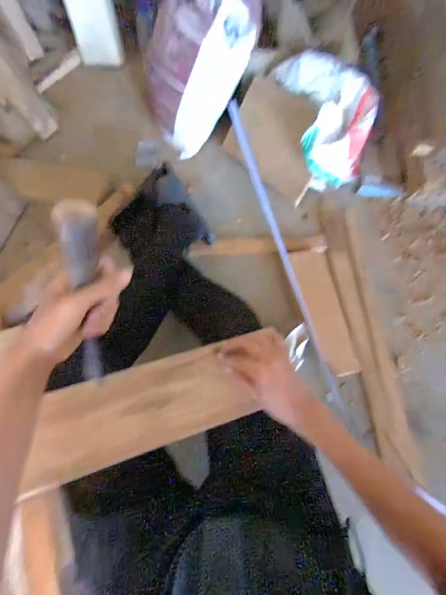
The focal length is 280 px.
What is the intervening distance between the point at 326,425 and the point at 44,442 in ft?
1.916

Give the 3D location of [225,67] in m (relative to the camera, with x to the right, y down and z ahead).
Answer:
(0.007, -0.697, 0.860)

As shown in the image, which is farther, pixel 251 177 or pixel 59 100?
pixel 59 100

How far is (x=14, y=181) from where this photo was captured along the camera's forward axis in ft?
2.899

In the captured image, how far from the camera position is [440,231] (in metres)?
0.971

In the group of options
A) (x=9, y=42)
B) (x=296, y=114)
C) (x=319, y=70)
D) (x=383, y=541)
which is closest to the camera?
(x=383, y=541)

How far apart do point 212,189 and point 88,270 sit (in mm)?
609

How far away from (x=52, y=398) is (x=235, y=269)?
1.798ft

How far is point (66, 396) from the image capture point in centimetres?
37.2

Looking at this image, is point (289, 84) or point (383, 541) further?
point (289, 84)

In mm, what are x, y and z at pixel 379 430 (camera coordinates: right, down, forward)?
(370, 315, 674)

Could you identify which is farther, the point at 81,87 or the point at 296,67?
the point at 81,87

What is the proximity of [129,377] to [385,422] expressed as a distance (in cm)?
61.4

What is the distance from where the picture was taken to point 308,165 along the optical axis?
0.826m

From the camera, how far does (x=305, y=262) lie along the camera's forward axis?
0.839 m

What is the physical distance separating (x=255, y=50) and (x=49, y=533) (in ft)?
4.503

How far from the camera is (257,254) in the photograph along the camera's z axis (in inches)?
31.62

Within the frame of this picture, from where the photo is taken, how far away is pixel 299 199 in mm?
917

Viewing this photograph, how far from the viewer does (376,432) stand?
2.209 feet

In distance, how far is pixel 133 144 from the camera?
119.6 cm

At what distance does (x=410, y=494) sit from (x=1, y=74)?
1564 millimetres

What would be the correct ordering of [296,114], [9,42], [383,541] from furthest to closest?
1. [9,42]
2. [296,114]
3. [383,541]

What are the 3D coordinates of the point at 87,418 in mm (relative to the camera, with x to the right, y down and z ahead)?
(-185, 164, 386)
